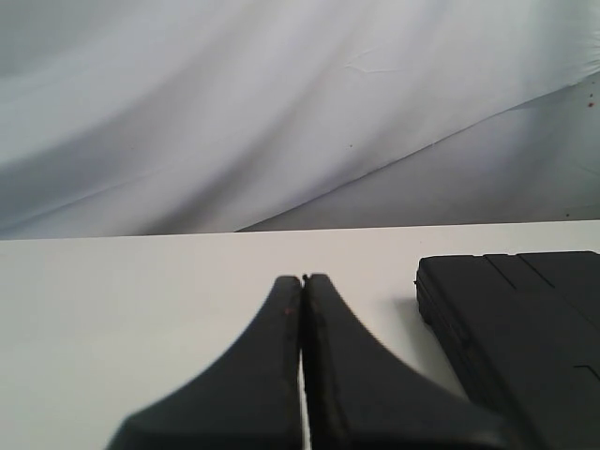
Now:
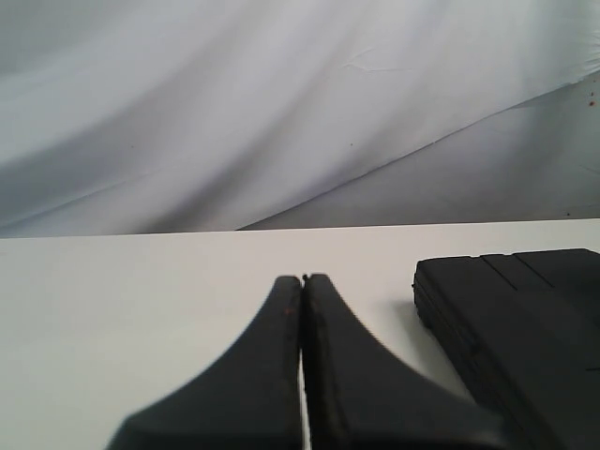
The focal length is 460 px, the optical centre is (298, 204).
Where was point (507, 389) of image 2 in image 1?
[510, 387]
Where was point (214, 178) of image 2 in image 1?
[214, 180]
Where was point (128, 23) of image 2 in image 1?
[128, 25]
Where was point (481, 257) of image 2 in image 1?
[484, 256]
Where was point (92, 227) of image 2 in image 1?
[91, 229]
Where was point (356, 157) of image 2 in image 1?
[356, 159]
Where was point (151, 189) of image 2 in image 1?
[151, 191]
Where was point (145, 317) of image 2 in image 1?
[146, 317]
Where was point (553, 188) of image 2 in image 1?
[553, 190]
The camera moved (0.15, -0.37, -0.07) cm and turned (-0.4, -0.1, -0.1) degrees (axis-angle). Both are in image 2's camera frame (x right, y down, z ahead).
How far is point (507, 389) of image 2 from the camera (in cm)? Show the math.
In image 1: (510, 387)
Lens distortion: small
Without the rotation = (510, 387) rotated by (0.4, 0.1, 0.1) degrees = (510, 384)
Disparity in y = 384 - 389 = -5 px, too small to triangulate
Depth ≈ 32.8 cm
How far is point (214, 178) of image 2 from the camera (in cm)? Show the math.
In image 1: (214, 180)
Lens distortion: small
Without the rotation = (214, 180) rotated by (0.4, 0.1, 0.1) degrees = (215, 177)
Disparity in x = 215 - 214 = 1 px, too small to triangulate
Depth ≈ 92.7 cm
